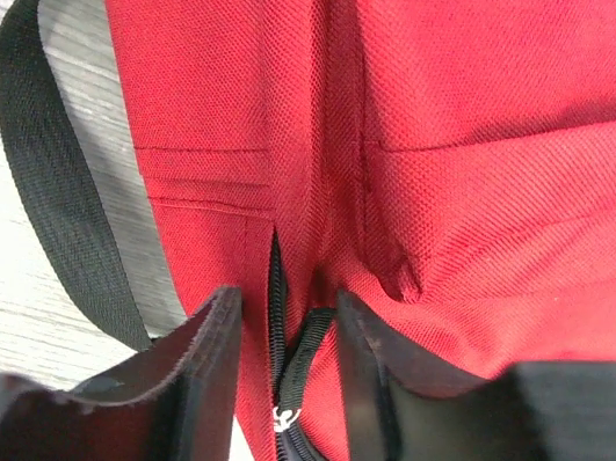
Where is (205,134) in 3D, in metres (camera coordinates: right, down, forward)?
(-0.031, -0.029, 0.139)

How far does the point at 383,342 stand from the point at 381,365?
1.4 centimetres

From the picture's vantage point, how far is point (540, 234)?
118 millimetres

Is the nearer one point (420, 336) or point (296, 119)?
point (296, 119)

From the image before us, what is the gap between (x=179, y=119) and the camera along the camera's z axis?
14.4 centimetres

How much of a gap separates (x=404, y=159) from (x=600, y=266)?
7.8 centimetres

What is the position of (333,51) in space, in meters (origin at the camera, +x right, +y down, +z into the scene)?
(0.006, -0.043, 0.110)

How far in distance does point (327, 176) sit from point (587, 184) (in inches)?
2.57

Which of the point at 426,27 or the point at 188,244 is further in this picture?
the point at 188,244

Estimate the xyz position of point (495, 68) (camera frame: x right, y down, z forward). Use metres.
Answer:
(0.043, -0.037, 0.107)

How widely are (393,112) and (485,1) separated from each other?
0.04m

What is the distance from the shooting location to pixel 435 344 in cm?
15.8

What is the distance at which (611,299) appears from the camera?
6.46 inches

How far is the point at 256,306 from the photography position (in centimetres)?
13.8

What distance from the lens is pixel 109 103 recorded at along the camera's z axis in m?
0.18

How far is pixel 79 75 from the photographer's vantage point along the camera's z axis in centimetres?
17.8

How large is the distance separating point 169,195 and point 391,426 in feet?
0.39

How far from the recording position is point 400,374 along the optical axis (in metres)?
0.08

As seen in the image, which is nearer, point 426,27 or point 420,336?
point 426,27

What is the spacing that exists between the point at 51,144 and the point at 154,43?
64mm

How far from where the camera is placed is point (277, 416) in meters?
0.16

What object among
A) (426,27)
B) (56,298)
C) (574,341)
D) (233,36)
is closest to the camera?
(426,27)

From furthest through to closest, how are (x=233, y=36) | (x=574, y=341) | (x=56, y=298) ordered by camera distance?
(x=56, y=298)
(x=574, y=341)
(x=233, y=36)
